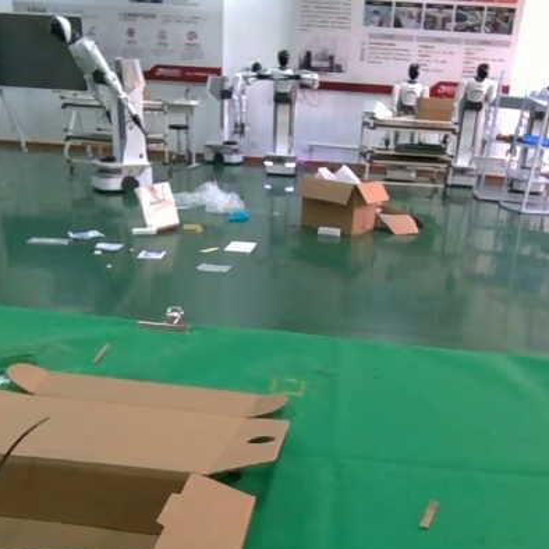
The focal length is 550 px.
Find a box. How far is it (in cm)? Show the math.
Location: (339, 205)
Opposite edges: (302, 203), (376, 210)
Apparent size = √((376 - 302)² + (210 - 203)²) = 74 px
Actual size ≈ 56.3 cm
Depth = focal length · actual size / apparent size = 550 · 56.3 / 74 = 418.4 cm
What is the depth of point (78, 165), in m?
5.516
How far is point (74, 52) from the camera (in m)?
4.071
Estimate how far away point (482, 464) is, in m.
0.516
